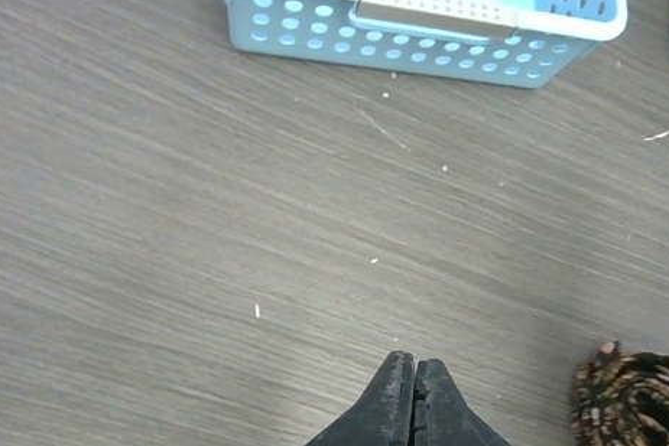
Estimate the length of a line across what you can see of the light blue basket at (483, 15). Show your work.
True span ≈ 20.4 cm
Opposite edges: (229, 18), (626, 18)
Span in the image = 626 - 229 = 397 px
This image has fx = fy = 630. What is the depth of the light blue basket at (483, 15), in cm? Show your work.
Distance from the camera = focal length × true span / span in the image = 630 × 20.4 / 397 = 32.4 cm
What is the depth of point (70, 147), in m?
0.31
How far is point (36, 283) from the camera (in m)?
0.30
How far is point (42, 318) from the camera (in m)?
0.30
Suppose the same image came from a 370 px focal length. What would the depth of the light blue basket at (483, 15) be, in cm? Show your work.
Distance from the camera = focal length × true span / span in the image = 370 × 20.4 / 397 = 19.0 cm
